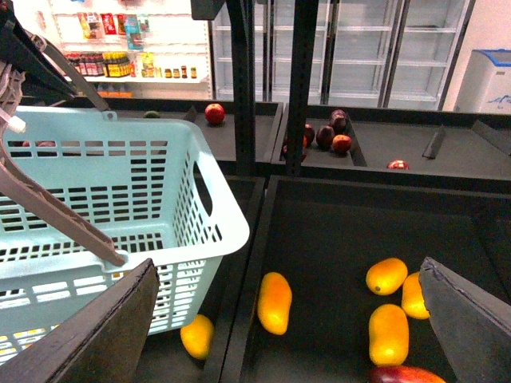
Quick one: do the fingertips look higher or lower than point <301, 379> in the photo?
Higher
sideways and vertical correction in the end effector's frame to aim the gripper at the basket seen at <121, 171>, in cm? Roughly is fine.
21 cm to the left, 14 cm down
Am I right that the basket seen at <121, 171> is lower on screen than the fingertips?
No
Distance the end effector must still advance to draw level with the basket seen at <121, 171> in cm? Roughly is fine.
About 35 cm
